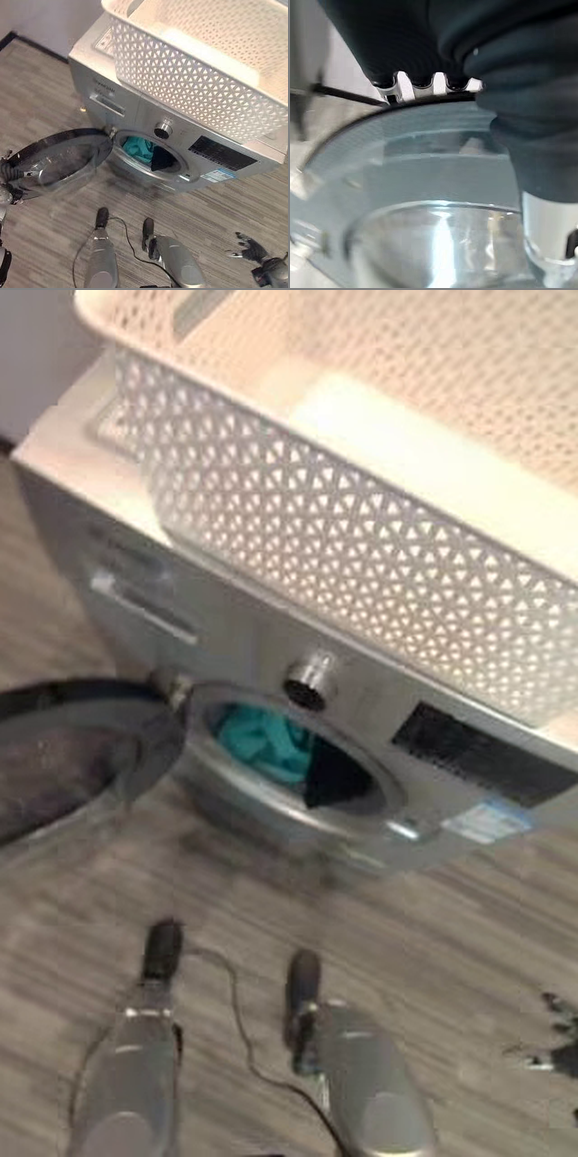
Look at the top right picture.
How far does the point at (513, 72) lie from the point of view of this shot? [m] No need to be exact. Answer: 0.05 m
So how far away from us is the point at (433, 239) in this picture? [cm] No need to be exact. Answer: 20 cm
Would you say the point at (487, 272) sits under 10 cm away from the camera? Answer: no
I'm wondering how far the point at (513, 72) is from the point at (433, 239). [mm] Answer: 195 mm
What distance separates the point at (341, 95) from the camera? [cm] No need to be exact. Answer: 96 cm
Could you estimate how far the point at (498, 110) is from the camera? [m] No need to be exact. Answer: 0.06 m
